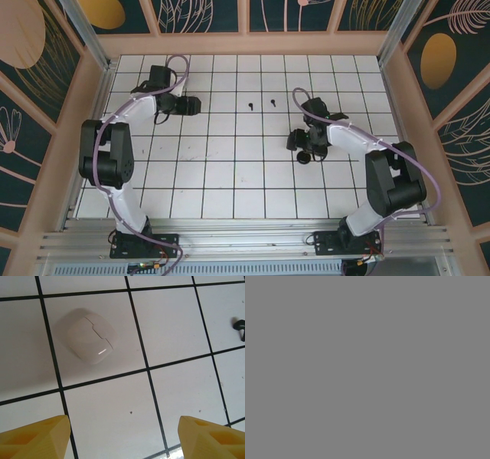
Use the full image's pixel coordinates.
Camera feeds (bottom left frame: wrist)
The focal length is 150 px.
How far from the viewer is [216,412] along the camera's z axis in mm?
203

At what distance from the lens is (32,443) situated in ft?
0.21

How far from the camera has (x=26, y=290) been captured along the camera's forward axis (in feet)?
0.51

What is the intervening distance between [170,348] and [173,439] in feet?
0.37

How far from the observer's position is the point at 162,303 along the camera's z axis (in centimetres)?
19.5

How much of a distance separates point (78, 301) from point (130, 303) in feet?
0.20

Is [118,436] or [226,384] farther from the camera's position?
[226,384]

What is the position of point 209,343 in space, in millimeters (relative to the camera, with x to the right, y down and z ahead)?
(122, -35, 209)

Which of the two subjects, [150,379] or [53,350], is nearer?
[53,350]

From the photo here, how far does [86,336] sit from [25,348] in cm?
6.3

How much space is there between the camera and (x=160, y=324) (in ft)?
0.63

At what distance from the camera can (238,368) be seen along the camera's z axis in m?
0.22

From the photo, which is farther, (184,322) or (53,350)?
(184,322)

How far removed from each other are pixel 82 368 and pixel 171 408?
4.62 inches

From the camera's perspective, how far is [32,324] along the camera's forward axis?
15.4cm

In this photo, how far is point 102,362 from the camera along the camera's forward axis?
0.17 meters

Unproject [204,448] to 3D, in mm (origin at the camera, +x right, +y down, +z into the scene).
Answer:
(39, 38, 71)
